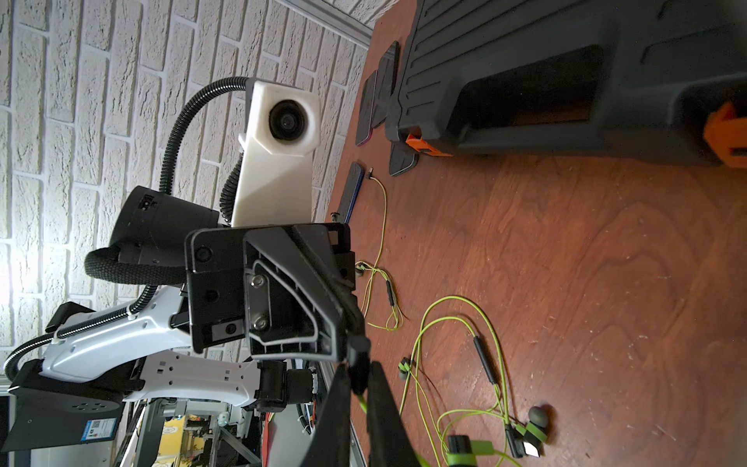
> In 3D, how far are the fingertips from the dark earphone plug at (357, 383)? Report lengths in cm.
0.7
